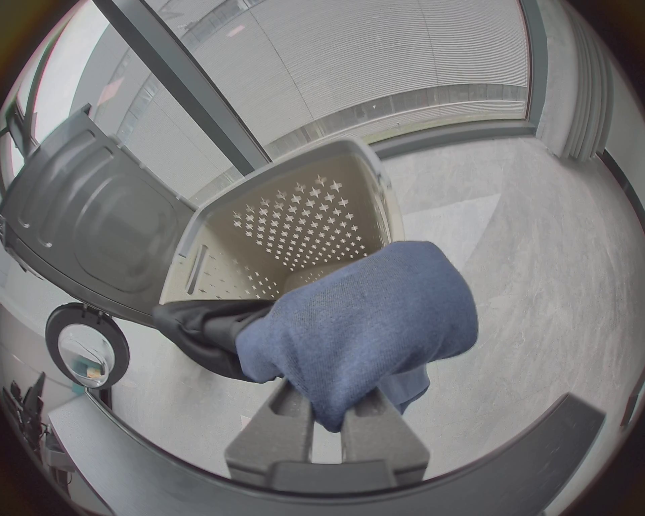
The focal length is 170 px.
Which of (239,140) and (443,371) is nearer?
(443,371)

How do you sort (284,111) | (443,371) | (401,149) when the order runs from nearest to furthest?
(443,371) < (284,111) < (401,149)

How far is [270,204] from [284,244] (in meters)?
0.135

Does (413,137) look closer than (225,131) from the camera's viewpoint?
No

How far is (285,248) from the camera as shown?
18.11 inches

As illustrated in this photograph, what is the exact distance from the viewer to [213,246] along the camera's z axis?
360 mm

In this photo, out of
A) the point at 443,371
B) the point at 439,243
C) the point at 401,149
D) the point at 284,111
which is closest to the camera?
the point at 443,371

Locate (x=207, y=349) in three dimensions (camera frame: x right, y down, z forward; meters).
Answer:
(-0.157, 0.126, 0.193)

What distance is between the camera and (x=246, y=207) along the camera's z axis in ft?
1.104

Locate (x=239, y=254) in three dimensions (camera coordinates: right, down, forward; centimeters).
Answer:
(-21.4, -0.8, 41.7)

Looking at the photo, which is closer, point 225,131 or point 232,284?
point 232,284

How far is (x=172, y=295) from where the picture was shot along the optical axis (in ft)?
0.835

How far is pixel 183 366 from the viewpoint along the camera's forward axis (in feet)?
2.023

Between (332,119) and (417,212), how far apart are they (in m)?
0.524

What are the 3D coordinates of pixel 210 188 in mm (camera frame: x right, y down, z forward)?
(-652, -396, 856)

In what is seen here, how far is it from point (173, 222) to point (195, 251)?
0.225 meters

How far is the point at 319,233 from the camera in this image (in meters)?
0.408

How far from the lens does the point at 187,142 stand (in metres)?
0.594

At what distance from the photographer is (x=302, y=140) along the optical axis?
27.51 inches

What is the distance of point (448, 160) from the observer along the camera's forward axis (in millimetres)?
564

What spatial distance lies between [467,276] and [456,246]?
0.313 feet

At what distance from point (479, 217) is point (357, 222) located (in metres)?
0.415

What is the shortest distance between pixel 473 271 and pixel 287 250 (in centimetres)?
50.4
